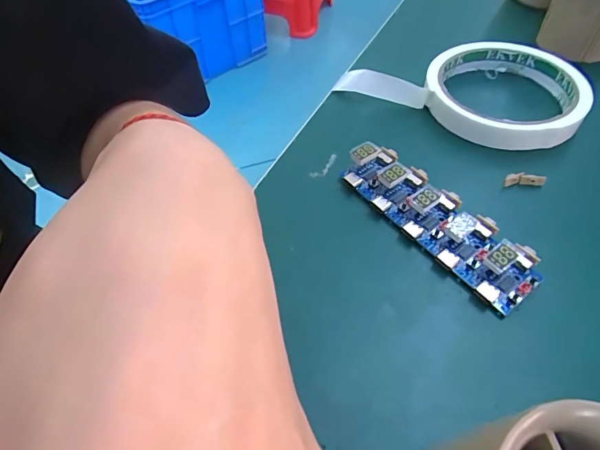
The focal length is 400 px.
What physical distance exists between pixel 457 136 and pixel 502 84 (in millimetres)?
78

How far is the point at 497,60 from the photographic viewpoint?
0.908ft

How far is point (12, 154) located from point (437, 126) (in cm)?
26.8

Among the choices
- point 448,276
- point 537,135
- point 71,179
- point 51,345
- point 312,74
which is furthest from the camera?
point 312,74

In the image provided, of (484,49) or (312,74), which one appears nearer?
(484,49)

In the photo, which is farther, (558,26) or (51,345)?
(558,26)

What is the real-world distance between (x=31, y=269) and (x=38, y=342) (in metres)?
0.01

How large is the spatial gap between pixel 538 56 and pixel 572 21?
60 millimetres

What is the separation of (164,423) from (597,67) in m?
0.34

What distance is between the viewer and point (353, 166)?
223mm

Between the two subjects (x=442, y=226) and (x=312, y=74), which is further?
(x=312, y=74)

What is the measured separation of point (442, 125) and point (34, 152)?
0.26 m

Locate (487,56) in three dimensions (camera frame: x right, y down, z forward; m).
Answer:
(0.130, -0.117, 0.277)

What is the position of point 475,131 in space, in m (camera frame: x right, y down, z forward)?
(0.101, -0.054, 0.230)

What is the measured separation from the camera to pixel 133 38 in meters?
0.20

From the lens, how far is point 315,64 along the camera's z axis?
1.61m

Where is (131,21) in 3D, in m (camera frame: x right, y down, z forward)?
(-0.082, -0.098, 0.193)

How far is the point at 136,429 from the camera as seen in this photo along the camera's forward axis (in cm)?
6.7

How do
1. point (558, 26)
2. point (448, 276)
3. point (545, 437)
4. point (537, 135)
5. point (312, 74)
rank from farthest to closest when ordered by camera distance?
point (312, 74) > point (558, 26) > point (537, 135) > point (448, 276) > point (545, 437)

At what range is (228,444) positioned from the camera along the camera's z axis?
0.243ft

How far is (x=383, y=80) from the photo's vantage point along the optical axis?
0.26 meters

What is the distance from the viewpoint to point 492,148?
23.3 centimetres

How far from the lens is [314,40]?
5.345 ft
